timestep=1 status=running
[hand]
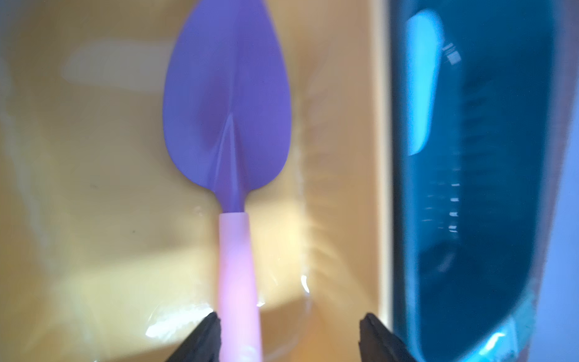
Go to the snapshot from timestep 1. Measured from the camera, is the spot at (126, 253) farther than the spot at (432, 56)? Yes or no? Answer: No.
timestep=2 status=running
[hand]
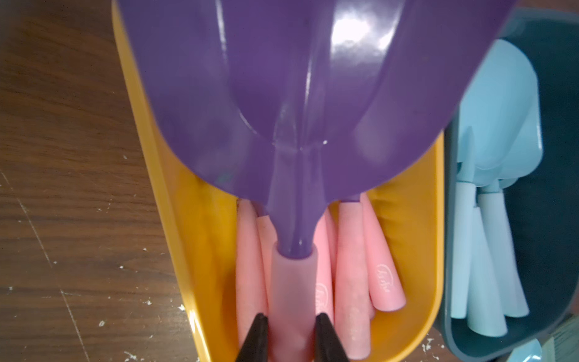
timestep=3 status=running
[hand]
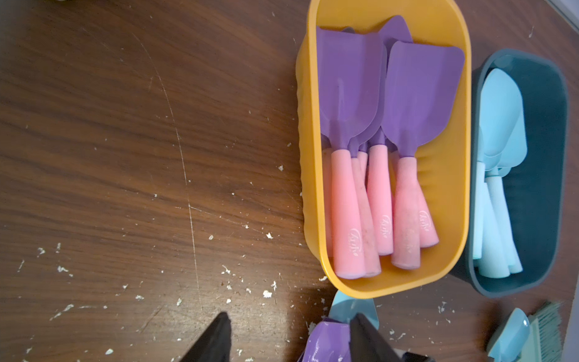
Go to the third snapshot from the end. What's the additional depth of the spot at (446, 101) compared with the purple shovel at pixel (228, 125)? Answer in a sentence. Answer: Along the optical axis, the spot at (446, 101) is offset behind the purple shovel at pixel (228, 125) by 10 centimeters.
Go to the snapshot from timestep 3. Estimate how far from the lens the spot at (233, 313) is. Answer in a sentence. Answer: The spot at (233, 313) lies at roughly 20 centimeters from the camera.
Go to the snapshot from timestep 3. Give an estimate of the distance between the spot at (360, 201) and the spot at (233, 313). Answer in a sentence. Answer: The distance of the spot at (360, 201) from the spot at (233, 313) is about 16 centimeters.
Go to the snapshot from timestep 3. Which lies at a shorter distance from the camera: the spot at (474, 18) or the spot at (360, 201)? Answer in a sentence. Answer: Comparing how far the spot at (474, 18) and the spot at (360, 201) are from the camera, the nearer is the spot at (360, 201).
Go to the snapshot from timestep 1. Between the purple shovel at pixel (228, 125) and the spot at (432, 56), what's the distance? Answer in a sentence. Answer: The Euclidean distance from the purple shovel at pixel (228, 125) to the spot at (432, 56) measures 20 centimeters.
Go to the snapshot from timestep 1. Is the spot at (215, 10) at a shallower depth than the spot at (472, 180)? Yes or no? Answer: Yes.
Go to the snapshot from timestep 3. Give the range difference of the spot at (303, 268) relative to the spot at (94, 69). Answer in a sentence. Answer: The extra depth of the spot at (303, 268) over the spot at (94, 69) is 6 centimeters.
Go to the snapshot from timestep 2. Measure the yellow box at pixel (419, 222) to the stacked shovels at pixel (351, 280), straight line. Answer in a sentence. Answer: In the real scene, the yellow box at pixel (419, 222) and the stacked shovels at pixel (351, 280) are separated by 6 centimeters, point to point.
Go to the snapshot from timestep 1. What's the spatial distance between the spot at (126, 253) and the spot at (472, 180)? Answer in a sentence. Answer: The distance from the spot at (126, 253) to the spot at (472, 180) is 31 centimeters.
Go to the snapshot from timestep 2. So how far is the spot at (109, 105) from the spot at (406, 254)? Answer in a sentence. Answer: As the crow flies, the spot at (109, 105) to the spot at (406, 254) is 23 centimeters.
